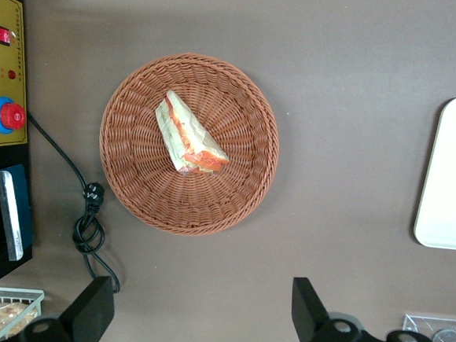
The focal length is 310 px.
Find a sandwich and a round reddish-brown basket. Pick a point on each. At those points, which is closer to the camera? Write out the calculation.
Sandwich: pixel (187, 136), depth ≈ 43.6 cm
Round reddish-brown basket: pixel (131, 189), depth ≈ 53.8 cm
Depths: 43.6 < 53.8
Closer: sandwich
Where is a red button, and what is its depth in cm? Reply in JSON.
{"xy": [12, 75], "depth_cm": 49.7}
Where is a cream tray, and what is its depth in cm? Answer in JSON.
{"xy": [454, 181], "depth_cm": 53.0}
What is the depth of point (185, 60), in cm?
46.7
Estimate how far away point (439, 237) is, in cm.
55.2
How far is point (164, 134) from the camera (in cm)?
46.9
